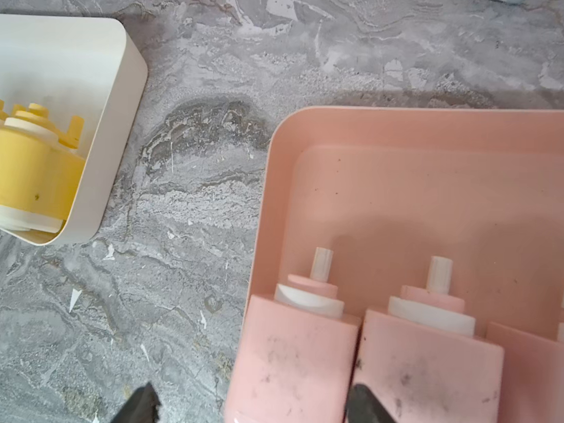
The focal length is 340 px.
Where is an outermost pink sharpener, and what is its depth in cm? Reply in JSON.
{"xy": [287, 370], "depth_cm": 15.4}
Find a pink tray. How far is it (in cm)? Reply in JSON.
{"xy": [527, 164], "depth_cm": 20.8}
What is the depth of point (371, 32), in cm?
25.9
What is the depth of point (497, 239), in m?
0.21
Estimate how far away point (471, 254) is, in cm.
20.8
